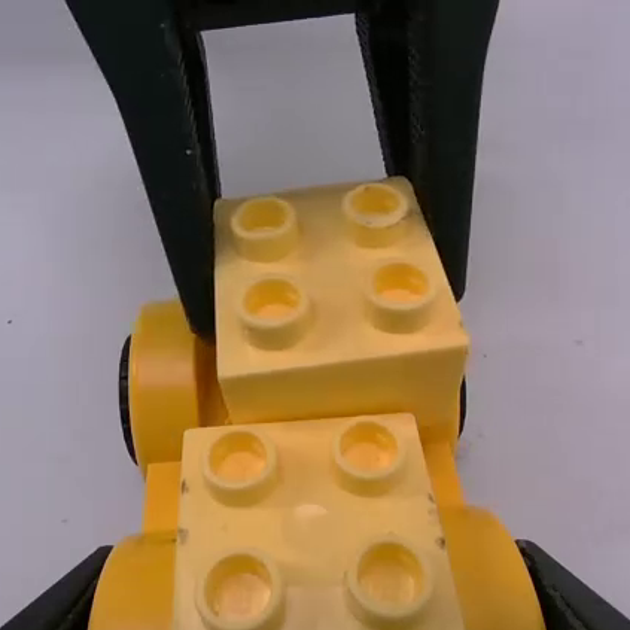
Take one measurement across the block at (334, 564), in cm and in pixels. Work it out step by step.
Real size ≈ 3.2 cm
Endpoints: (176, 564), (449, 564)
Apparent size = 449 − 176 = 273 px
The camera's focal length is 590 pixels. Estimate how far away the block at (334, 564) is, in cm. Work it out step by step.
Distance = focal length × real size / apparent size = 590 × 3.2 / 273 = 6.9 cm
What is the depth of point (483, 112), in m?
0.211
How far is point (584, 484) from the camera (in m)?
0.118
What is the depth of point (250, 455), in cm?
7.8
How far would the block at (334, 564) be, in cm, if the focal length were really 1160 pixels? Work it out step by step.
Distance = focal length × real size / apparent size = 1160 × 3.2 / 273 = 13.6 cm
